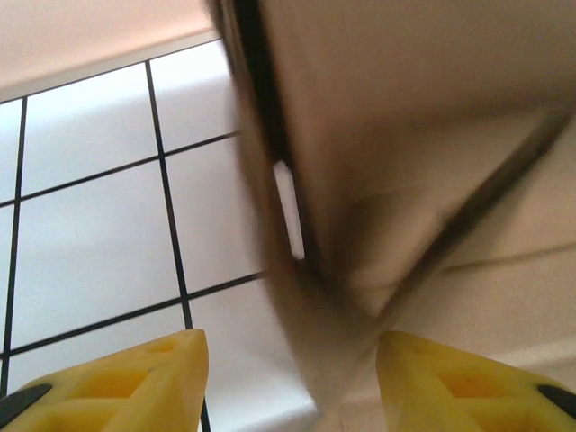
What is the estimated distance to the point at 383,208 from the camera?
202mm

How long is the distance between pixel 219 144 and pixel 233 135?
0.038 ft

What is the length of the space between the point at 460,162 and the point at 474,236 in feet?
0.15

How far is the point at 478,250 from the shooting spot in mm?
186

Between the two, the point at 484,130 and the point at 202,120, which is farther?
the point at 202,120

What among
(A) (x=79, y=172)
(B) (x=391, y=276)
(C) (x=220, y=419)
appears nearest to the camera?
(C) (x=220, y=419)

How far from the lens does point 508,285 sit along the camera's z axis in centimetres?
17.7

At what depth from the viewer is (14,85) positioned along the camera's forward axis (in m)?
0.29

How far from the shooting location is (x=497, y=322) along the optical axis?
170 millimetres

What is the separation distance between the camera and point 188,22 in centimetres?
29.2

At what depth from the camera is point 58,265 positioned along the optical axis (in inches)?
8.27

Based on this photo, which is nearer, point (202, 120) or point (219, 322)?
point (219, 322)

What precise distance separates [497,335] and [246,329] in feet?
0.40

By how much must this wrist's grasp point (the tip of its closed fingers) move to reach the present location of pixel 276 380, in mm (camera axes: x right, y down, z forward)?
(-6, 44, 76)

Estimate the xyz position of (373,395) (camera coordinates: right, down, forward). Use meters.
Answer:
(0.040, 0.082, 0.162)

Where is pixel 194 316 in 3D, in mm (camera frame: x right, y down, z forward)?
(-48, 52, 188)

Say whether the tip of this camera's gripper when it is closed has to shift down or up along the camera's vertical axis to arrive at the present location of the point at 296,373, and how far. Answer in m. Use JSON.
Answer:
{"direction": "down", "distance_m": 0.041}

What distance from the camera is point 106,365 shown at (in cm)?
7.1

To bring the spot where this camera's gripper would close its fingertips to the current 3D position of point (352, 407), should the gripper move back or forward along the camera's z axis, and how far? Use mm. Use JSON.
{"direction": "forward", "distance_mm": 68}

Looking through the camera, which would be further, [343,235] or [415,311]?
[343,235]

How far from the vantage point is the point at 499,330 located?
169 mm

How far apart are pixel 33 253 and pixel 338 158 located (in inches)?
7.65

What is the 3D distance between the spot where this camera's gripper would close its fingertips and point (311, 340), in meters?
0.09

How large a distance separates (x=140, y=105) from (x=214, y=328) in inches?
6.87

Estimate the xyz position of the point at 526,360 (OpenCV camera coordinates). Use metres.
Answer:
(0.110, 0.065, 0.162)

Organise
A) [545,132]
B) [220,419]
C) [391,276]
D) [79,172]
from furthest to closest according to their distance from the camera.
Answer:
[79,172] > [545,132] > [391,276] > [220,419]

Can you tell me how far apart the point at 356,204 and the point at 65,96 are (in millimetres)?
240
